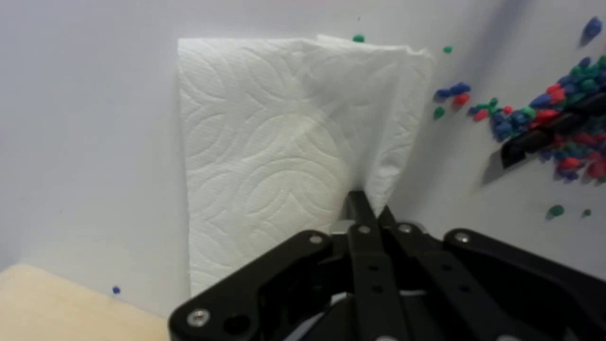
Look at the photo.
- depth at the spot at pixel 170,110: 0.162 m
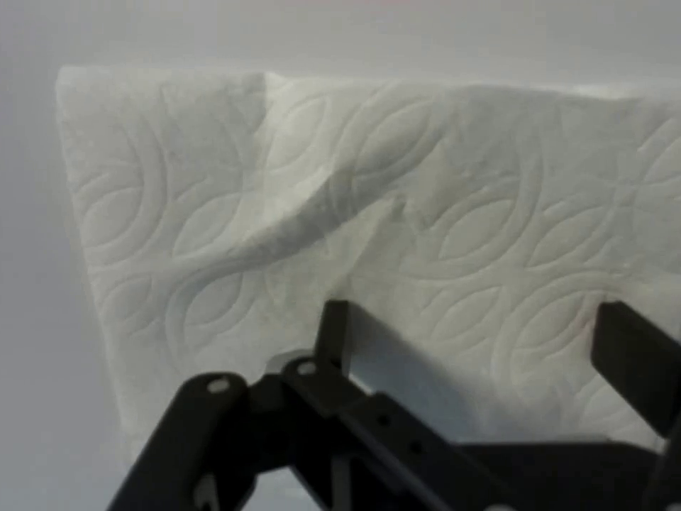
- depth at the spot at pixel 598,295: 0.150 m
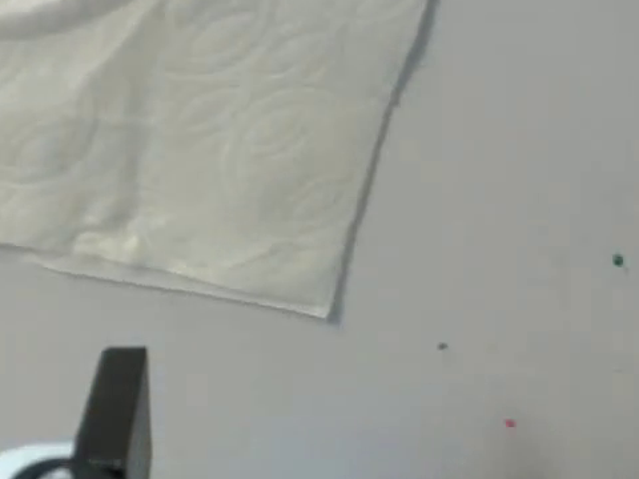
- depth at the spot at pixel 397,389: 0.424 m
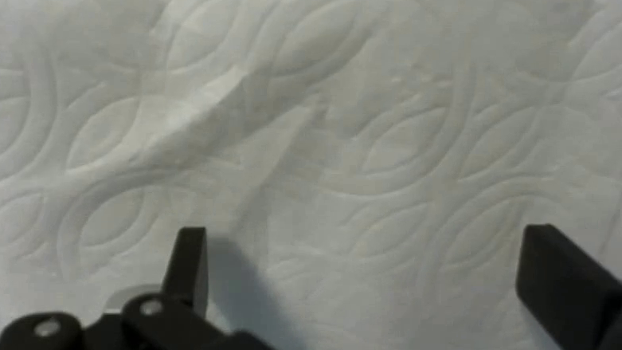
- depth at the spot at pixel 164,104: 0.146 m
